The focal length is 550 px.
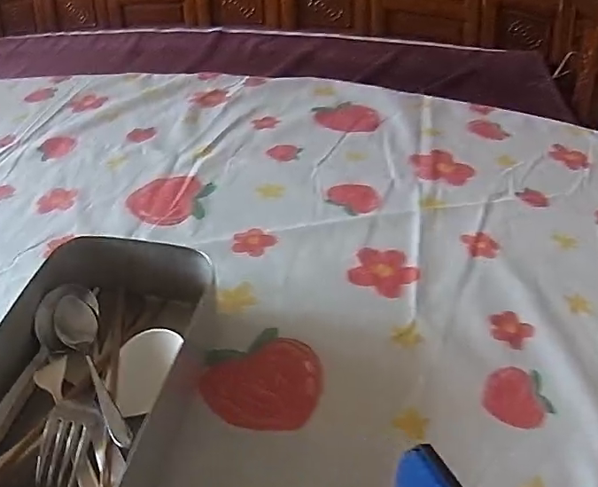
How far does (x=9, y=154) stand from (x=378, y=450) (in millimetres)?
536

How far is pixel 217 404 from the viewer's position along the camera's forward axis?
12.90 inches

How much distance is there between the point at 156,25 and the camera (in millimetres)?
1344

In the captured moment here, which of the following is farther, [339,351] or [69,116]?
[69,116]

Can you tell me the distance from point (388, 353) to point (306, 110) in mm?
370

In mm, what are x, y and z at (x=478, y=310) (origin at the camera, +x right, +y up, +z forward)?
(138, -47, 398)

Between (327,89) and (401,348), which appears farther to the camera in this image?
(327,89)

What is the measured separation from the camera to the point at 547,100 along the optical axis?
97.5 cm

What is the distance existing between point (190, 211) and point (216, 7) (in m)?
1.008

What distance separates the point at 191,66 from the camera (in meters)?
1.071

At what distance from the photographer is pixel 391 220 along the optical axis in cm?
48.0

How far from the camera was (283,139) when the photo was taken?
0.593 m

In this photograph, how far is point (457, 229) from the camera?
473mm

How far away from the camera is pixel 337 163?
0.552m

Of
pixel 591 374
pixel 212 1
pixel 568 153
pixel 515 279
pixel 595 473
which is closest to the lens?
pixel 595 473

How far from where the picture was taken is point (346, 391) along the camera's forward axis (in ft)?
1.113

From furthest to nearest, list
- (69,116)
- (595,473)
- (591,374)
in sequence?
(69,116)
(591,374)
(595,473)

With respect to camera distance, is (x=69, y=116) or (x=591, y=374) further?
(x=69, y=116)

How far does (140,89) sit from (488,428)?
2.008 ft

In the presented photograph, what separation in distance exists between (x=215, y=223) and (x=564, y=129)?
479 millimetres

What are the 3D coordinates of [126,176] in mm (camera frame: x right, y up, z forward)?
(-174, 70, 536)

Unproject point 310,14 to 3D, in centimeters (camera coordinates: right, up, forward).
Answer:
(4.9, 56.1, 126.9)

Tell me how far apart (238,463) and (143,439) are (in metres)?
0.069
